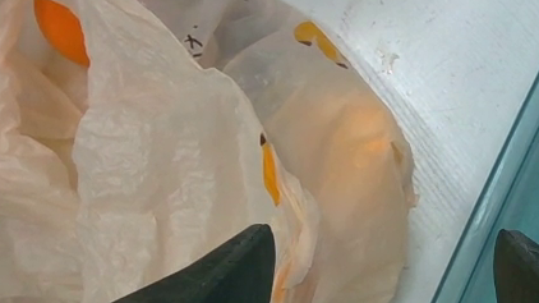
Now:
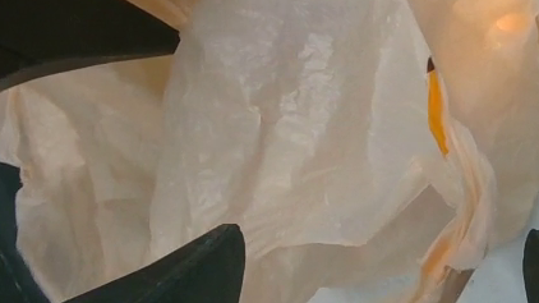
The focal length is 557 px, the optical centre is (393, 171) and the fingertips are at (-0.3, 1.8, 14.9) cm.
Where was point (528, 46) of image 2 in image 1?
[387, 163]
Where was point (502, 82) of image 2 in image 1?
[370, 191]
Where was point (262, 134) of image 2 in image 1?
[159, 232]
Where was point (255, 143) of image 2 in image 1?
[155, 241]
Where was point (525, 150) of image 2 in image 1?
[390, 240]
